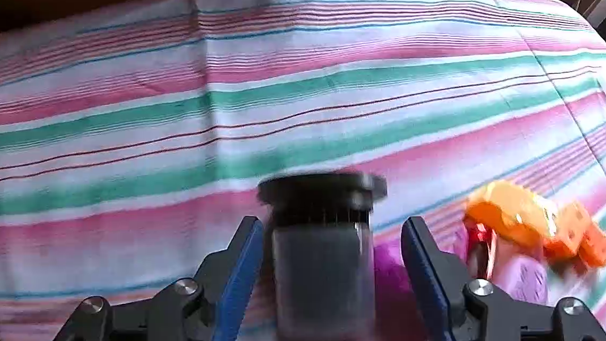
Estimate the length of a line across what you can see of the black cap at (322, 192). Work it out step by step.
Physical size ≈ 1.3 cm
Endpoints: (322, 205), (323, 173)
Size in pixels = √((323 − 322)² + (205 − 173)²) = 32 px
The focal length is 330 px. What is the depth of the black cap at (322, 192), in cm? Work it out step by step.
Depth = focal length × physical size / size in pixels = 330 × 1.3 / 32 = 13.4 cm
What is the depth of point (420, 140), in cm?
20.9
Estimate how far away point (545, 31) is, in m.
0.347
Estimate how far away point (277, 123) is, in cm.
18.9
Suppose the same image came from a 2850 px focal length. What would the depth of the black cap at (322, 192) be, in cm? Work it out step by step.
Depth = focal length × physical size / size in pixels = 2850 × 1.3 / 32 = 115.8 cm
